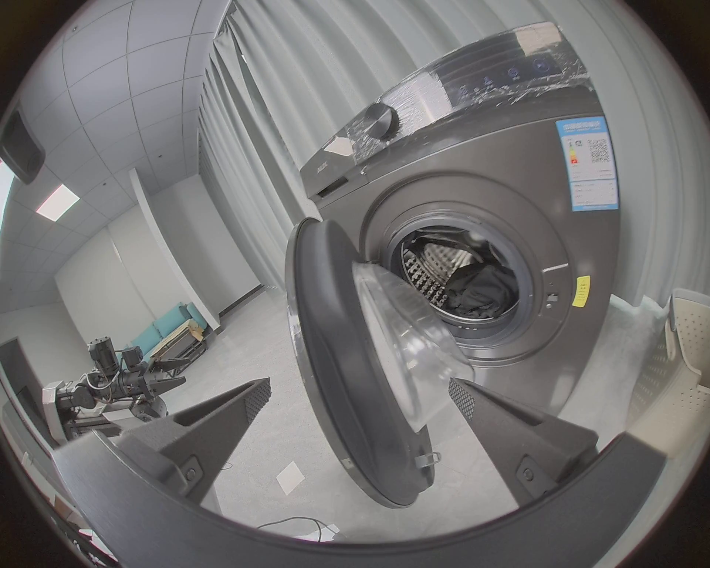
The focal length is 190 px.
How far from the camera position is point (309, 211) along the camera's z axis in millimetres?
1374

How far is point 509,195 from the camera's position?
0.21 metres

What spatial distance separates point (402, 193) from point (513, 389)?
547 mm

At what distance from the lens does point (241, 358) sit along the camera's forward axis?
1603 millimetres

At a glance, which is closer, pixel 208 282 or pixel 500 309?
pixel 500 309

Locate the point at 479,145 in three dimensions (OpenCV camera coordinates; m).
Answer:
(0.164, -0.182, 0.191)

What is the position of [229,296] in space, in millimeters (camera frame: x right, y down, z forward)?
(-2437, 240, 3313)

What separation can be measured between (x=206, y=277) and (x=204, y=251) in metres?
0.48

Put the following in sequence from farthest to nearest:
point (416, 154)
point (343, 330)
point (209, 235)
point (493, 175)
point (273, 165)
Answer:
point (209, 235)
point (273, 165)
point (416, 154)
point (493, 175)
point (343, 330)

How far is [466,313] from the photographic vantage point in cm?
48.5

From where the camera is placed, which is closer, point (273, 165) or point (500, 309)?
point (500, 309)

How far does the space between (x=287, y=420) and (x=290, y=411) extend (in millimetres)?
54

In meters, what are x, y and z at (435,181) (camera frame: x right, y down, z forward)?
(0.127, -0.162, 0.269)

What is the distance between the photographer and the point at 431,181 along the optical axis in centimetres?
27.4

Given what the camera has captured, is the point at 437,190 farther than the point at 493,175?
Yes

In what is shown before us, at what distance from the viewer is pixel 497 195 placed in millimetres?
219

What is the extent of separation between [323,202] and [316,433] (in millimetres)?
876

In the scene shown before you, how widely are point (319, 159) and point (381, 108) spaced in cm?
20.7

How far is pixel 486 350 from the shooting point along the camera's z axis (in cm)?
38.6

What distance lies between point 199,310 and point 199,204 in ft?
6.78

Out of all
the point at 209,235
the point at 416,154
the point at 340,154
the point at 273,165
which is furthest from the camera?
the point at 209,235

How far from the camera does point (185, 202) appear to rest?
2698 millimetres

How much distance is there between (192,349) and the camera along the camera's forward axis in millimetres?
2069
